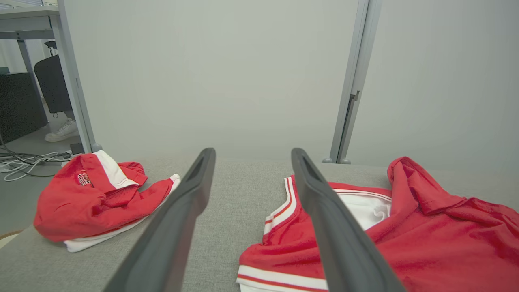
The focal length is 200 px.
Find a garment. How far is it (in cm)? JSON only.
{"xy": [92, 204], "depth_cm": 23.9}
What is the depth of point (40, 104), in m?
1.41
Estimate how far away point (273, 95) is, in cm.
69.4
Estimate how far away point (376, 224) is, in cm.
25.0
